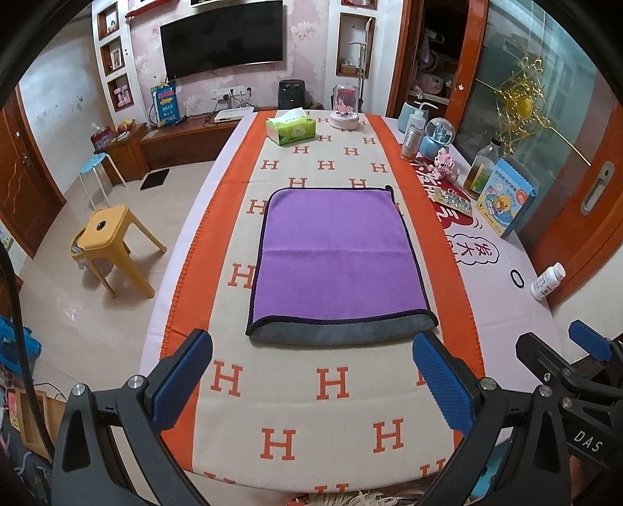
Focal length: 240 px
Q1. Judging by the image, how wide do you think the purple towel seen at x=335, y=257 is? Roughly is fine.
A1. 30 cm

